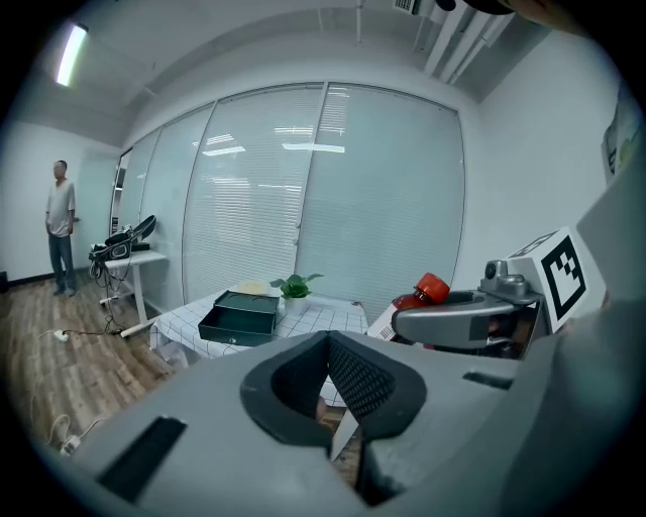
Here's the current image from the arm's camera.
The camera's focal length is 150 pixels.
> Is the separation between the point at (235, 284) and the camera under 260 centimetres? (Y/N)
Y
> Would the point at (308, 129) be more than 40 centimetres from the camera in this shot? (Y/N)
Y
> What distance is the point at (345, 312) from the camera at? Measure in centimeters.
About 78.4 centimetres
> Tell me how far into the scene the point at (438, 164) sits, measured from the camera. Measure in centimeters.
About 79.5 centimetres
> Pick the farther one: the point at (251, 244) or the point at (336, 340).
The point at (251, 244)
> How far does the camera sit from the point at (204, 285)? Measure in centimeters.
About 111.8 centimetres
